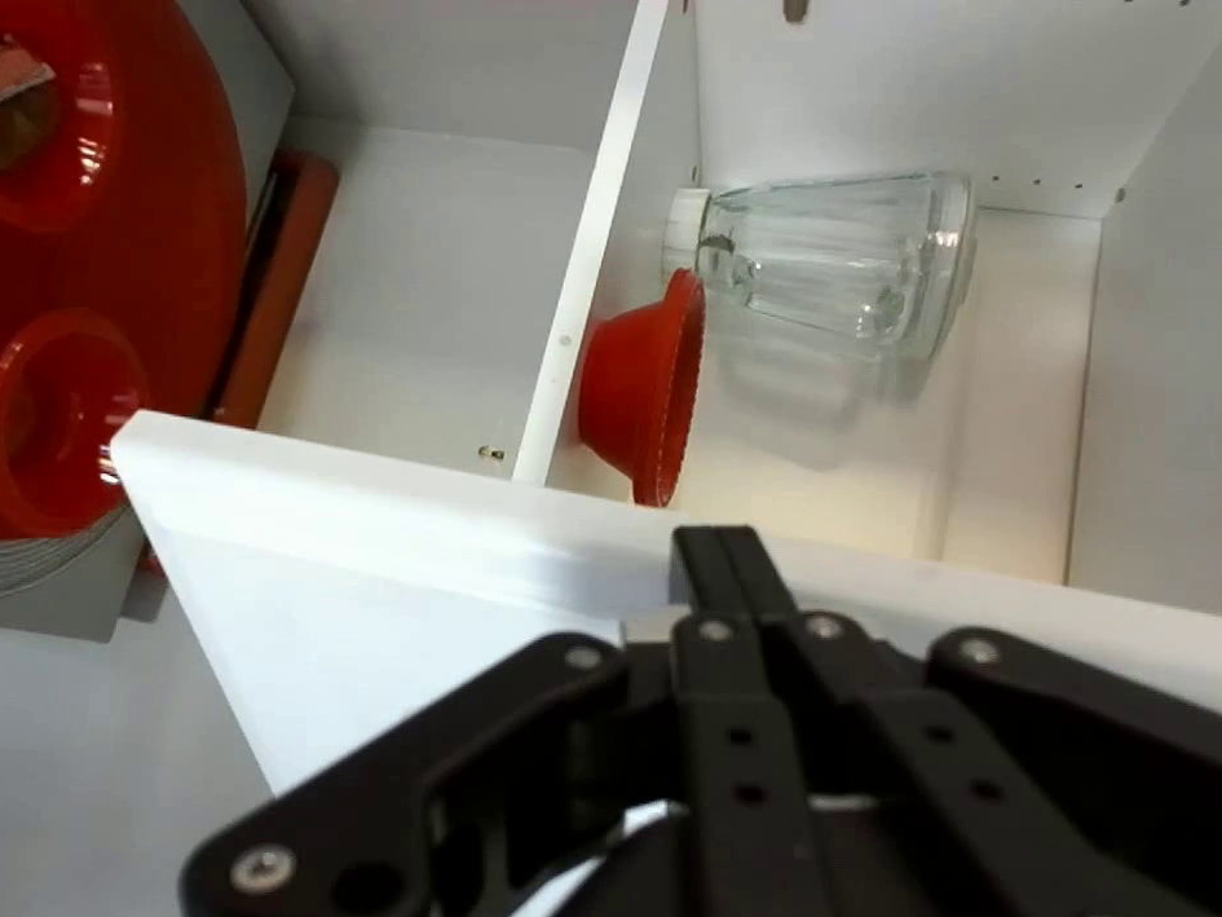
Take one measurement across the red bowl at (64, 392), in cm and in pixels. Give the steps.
Real span: about 15.3 cm
Edges: (28, 536), (86, 311)
Span in the image = sqrt((86 - 28)^2 + (536 - 311)^2) = 232 px
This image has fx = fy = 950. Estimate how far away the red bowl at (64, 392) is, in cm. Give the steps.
Distance from the camera = focal length * real span / span in the image = 950 * 15.3 / 232 = 62.7 cm
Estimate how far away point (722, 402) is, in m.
0.820
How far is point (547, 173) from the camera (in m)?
0.962
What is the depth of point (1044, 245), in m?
0.814
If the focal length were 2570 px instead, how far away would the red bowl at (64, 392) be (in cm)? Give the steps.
Distance from the camera = focal length * real span / span in the image = 2570 * 15.3 / 232 = 169.5 cm
